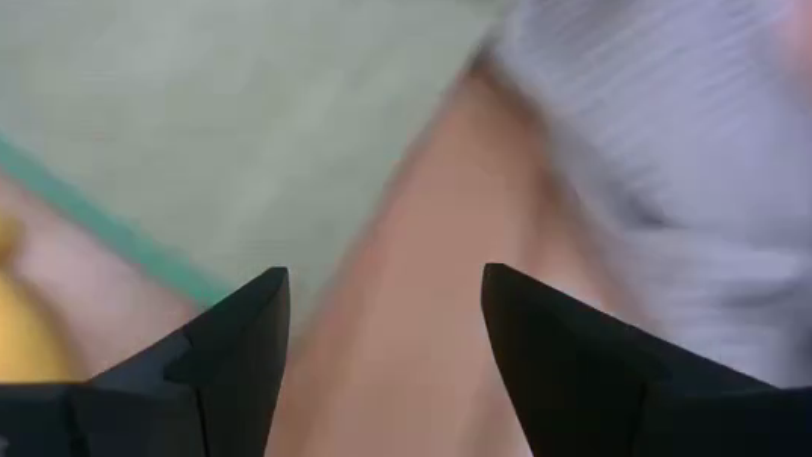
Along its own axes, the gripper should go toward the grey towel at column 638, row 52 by twelve centimetres to the right and four centimetres up.
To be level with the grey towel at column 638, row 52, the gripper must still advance twelve centimetres.
